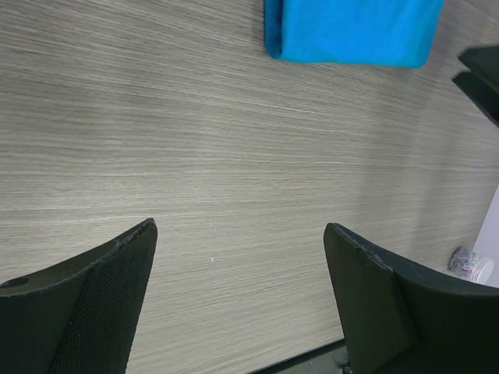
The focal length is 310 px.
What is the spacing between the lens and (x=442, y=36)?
38.3 cm

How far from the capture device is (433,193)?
493 mm

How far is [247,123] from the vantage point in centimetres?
27.9

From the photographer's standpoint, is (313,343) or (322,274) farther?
(313,343)

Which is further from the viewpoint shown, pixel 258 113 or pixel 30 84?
pixel 258 113

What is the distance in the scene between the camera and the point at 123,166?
0.773 ft

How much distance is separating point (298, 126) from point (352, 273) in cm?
22.0

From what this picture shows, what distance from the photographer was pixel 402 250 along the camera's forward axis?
1.633 ft

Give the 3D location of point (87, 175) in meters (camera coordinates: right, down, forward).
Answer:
(-0.120, -0.010, 0.224)

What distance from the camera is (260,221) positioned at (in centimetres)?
32.3

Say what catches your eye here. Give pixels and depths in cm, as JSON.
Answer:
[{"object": "shirt", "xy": [350, 31], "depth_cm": 27.3}]

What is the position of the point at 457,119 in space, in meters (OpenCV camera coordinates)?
(0.317, -0.106, 0.462)

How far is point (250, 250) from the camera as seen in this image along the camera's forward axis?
32.9 centimetres

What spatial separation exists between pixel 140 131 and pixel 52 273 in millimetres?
168

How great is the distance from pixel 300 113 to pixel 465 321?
270 millimetres

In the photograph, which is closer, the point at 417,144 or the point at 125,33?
the point at 125,33

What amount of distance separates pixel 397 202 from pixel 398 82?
0.17 meters

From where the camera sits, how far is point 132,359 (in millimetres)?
294
